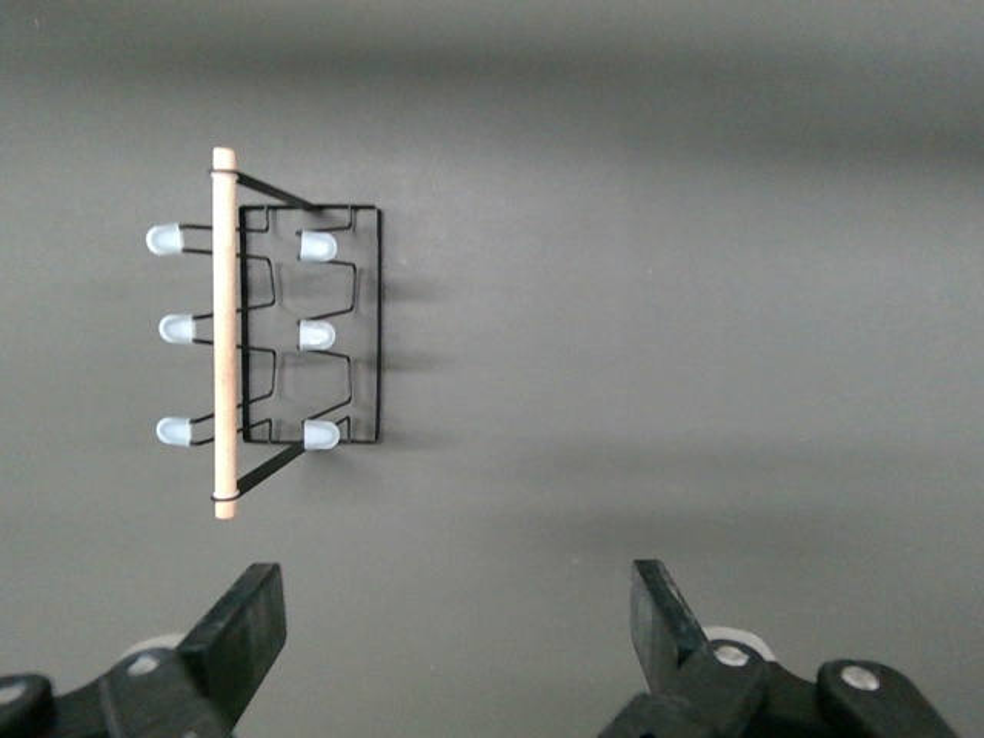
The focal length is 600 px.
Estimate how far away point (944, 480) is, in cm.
57.2
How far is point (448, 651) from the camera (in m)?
0.604
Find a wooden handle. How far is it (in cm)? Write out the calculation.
Location: (223, 157)
Opposite edges: (225, 148), (225, 518)
Size in the image = 518 - 148 = 370 px
Physical size ≈ 25.0 cm
Depth = focal length × physical size / size in the image = 600 × 25.0 / 370 = 40.5 cm
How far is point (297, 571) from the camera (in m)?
0.600
